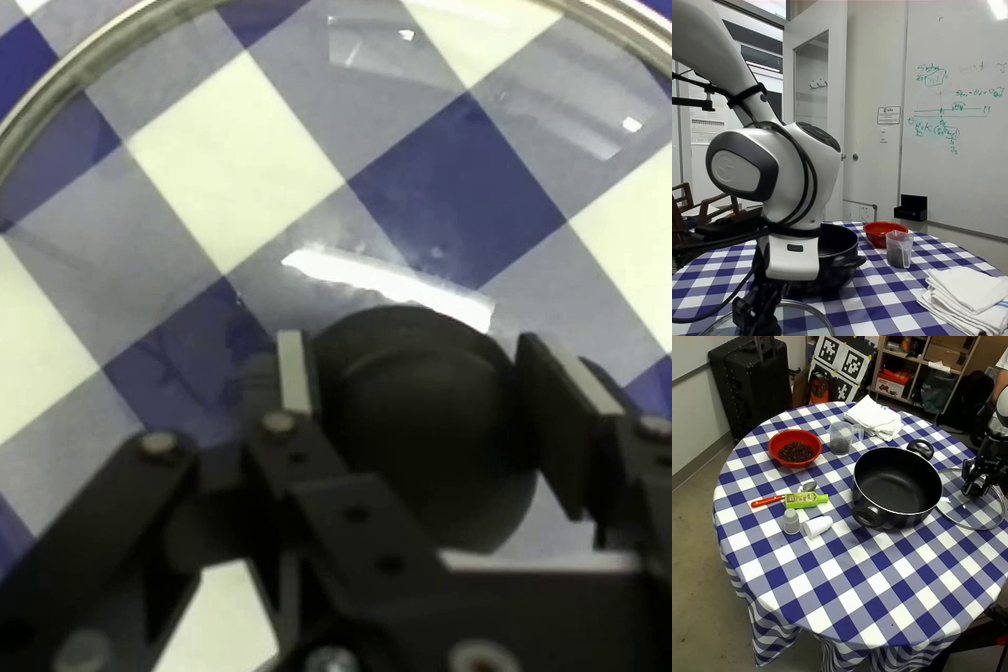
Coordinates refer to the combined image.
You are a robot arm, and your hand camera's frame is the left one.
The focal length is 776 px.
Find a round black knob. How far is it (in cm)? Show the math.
Position in the image: (423, 421)
Endpoints: (333, 324), (530, 498)
Size in pixels = √((530 - 333)² + (498 - 324)²) = 263 px
True size ≈ 5.3 cm
Depth = focal length × true size / size in pixels = 776 × 5.3 / 263 = 15.6 cm
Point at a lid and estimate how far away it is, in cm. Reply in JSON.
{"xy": [248, 158], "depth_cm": 20.7}
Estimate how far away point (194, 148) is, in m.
0.207
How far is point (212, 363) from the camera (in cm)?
20.8
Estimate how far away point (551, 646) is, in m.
0.082
